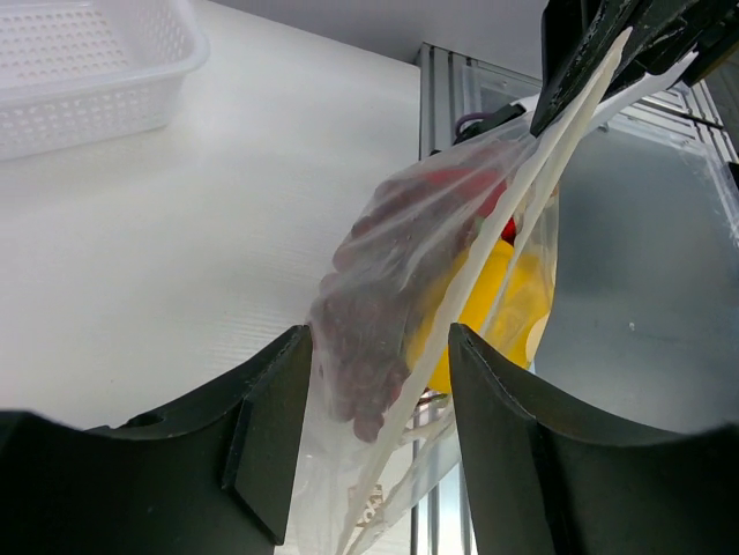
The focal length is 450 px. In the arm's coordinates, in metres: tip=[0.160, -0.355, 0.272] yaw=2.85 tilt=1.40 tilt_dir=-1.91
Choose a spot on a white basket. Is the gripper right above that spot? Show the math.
White basket: at (86, 95)
Spot straight below the gripper: (295, 453)
Gap right in the image: about -0.202 m
Gap up in the image: about 0.245 m
Image right, in the arm's axes = (cos(yaw), sin(yaw)) = (cos(2.85), sin(2.85)) = (-0.958, 0.287)
Image up, in the arm's axes = (-sin(yaw), cos(yaw)) = (-0.287, -0.958)
Move = gap right * image right + gap up * image up = -0.202 * (-0.958, 0.287) + 0.245 * (-0.287, -0.958) = (0.123, -0.293) m
Target = tip + move = (0.160, -0.355) + (0.123, -0.293) = (0.283, -0.648) m
Length of the move = sqrt(0.123^2 + (-0.293)^2) = 0.318 m
Lined up (within 0.02 m)? 0.318 >= 0.02, so no
